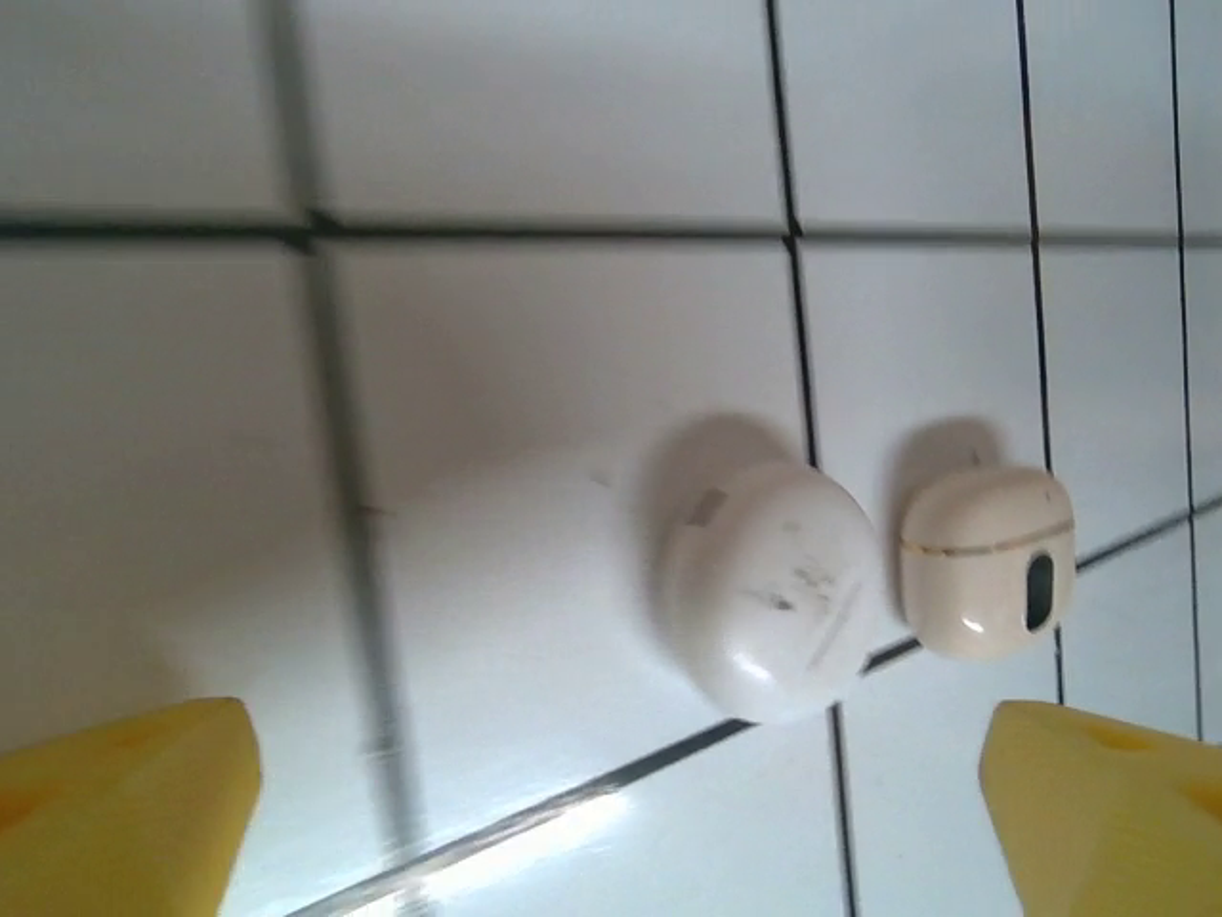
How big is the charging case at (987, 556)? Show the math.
Actual span ~ 4.4 cm
Edge pixels: (987, 469), (987, 658)
Apparent span = 658 - 469 = 189 px
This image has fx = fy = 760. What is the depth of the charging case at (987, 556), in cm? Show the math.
Distance from the camera = focal length * actual span / apparent span = 760 * 4.4 / 189 = 17.7 cm
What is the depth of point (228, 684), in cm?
10.6
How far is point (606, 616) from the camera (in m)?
0.140
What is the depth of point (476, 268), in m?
0.125
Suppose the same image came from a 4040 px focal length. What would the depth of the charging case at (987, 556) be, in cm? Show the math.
Distance from the camera = focal length * actual span / apparent span = 4040 * 4.4 / 189 = 94.1 cm
